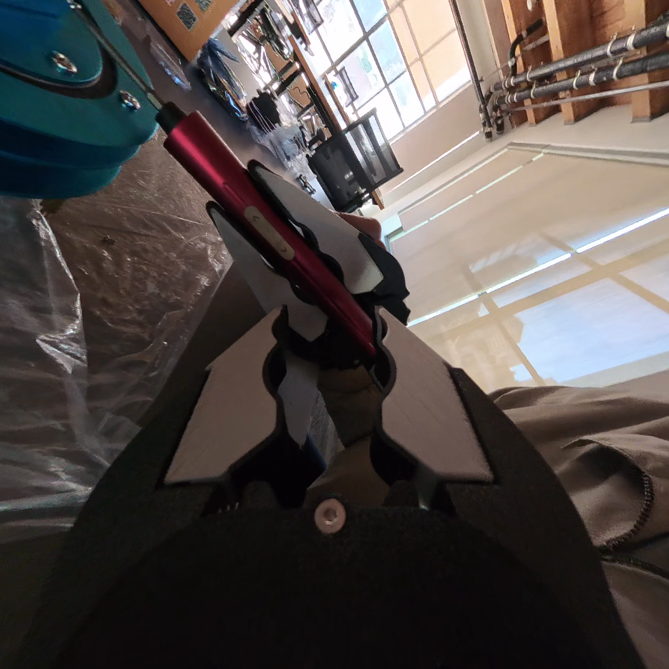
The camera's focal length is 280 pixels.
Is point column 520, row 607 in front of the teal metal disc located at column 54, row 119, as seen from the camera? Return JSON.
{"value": true}

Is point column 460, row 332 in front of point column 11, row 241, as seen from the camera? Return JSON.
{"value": false}

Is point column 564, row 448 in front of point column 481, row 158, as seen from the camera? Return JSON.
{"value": true}

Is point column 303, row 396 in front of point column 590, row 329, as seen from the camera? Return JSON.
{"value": true}

